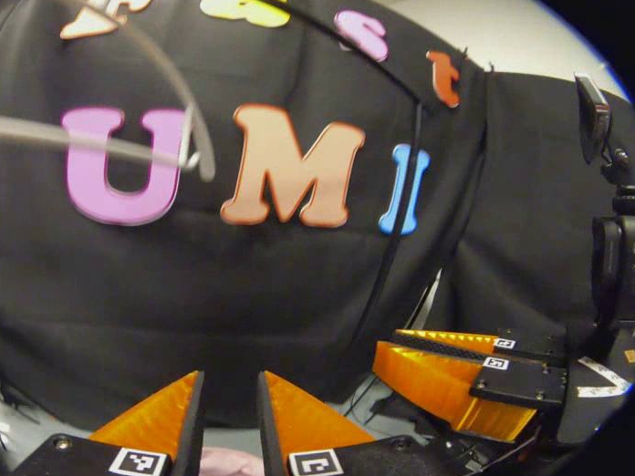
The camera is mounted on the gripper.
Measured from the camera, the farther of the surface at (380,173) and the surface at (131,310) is the surface at (380,173).
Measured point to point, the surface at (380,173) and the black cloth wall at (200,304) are 59 cm apart.
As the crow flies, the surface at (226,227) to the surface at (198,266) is 12 cm.
